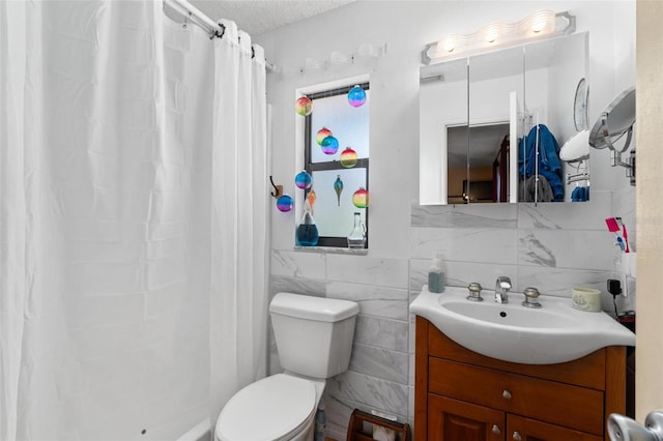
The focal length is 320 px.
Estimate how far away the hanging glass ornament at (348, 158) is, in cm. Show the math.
Opposite edges: (348, 146), (348, 168)
Real size ≈ 11.2 cm
Apparent size = 168 - 146 = 22 px
Depth = focal length * real size / apparent size = 320 * 11.2 / 22 = 162.9 cm
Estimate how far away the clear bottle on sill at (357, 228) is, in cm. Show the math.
Opposite edges: (356, 211), (356, 249)
Real size ≈ 20.4 cm
Apparent size = 249 - 211 = 38 px
Depth = focal length * real size / apparent size = 320 * 20.4 / 38 = 171.8 cm
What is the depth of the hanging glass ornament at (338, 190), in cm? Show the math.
Opposite edges: (338, 174), (338, 206)
Real size ≈ 18.4 cm
Apparent size = 206 - 174 = 32 px
Depth = focal length * real size / apparent size = 320 * 18.4 / 32 = 184.0 cm
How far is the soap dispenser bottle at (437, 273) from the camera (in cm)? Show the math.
Opposite edges: (436, 253), (436, 293)
Real size ≈ 17.7 cm
Apparent size = 293 - 253 = 40 px
Depth = focal length * real size / apparent size = 320 * 17.7 / 40 = 141.6 cm
